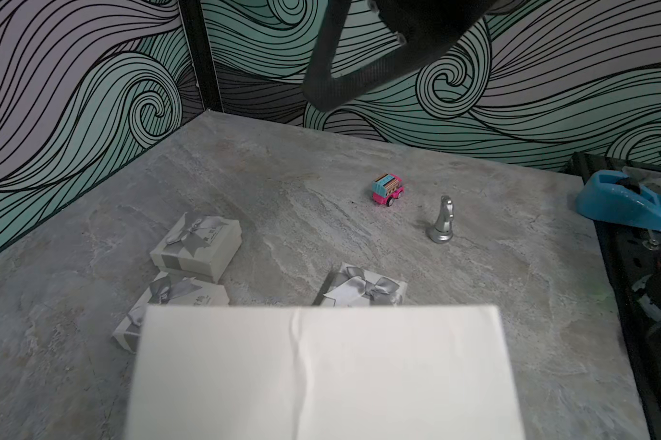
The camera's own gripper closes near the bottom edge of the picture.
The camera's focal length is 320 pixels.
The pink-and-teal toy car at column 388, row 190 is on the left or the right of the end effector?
right
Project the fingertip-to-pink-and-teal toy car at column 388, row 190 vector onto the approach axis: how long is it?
37.4cm
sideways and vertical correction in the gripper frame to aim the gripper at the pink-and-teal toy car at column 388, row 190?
right 9.5cm, down 4.3cm
